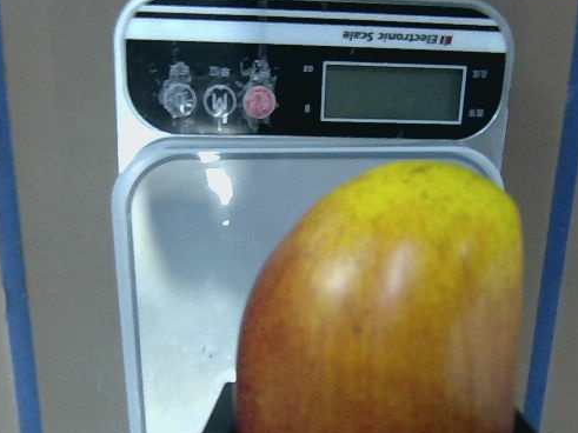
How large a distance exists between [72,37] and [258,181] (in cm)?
9.0

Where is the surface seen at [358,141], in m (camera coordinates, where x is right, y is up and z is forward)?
(0.029, 0.031, 0.232)

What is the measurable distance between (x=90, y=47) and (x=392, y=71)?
11.9cm

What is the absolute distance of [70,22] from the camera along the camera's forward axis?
21.5cm

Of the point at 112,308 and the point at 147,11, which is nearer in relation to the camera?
the point at 147,11

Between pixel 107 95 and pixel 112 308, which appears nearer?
pixel 107 95

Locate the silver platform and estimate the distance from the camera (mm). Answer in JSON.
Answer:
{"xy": [173, 302], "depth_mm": 245}

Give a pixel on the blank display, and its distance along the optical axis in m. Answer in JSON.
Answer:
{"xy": [396, 94], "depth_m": 0.227}

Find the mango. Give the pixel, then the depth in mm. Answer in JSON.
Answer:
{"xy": [386, 338], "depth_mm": 102}

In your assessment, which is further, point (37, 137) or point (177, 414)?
point (177, 414)

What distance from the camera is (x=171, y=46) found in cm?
21.7

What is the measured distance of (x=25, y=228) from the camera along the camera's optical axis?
23.6 centimetres

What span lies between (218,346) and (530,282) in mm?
151

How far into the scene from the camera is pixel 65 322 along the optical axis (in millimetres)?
250

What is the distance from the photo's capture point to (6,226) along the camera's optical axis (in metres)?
0.24

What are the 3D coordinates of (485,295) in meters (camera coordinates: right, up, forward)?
(0.039, -0.016, 0.108)

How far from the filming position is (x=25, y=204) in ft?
0.77

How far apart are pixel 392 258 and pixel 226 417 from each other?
5.5 centimetres

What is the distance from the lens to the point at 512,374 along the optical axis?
0.12m

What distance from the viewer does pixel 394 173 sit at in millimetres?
118
